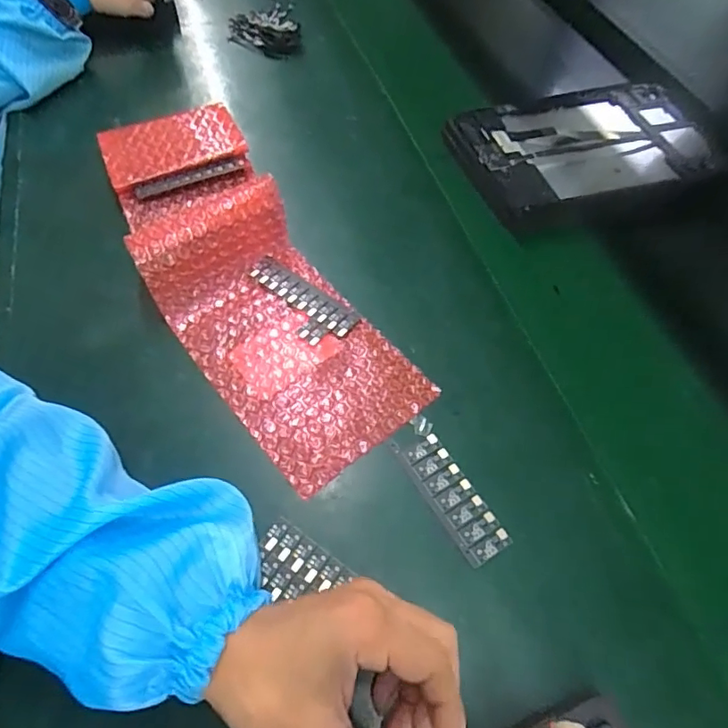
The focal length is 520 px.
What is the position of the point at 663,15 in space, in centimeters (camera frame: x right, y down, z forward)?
(59.0, -68.7, 102.1)

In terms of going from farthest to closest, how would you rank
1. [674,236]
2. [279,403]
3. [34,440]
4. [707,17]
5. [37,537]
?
[707,17] > [674,236] > [279,403] > [34,440] > [37,537]

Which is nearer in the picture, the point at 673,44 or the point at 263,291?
the point at 263,291

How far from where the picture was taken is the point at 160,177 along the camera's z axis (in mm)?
456

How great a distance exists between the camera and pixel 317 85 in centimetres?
57.7

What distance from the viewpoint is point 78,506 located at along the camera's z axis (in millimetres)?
242

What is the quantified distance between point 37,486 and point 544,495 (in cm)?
28.8

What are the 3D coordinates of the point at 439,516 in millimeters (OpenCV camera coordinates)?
(46, 93, 318)

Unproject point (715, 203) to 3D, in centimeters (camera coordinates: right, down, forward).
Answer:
(31.3, -14.3, 46.2)

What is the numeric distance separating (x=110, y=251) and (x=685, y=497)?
469 mm

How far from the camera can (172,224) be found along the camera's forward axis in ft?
1.234

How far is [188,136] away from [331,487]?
1.160ft

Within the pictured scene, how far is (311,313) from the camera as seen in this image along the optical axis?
394 mm

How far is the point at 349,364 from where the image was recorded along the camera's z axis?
373 millimetres

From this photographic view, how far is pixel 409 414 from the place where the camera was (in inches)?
13.87

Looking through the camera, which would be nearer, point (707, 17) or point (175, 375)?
point (175, 375)

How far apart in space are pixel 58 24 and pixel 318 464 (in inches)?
20.56

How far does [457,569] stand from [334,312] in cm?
19.8

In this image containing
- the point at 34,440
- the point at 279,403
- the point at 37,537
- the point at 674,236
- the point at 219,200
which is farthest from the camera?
the point at 674,236

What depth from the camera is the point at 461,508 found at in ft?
1.048

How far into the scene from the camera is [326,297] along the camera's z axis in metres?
0.401

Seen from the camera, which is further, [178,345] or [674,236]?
[674,236]

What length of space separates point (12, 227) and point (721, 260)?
634 mm
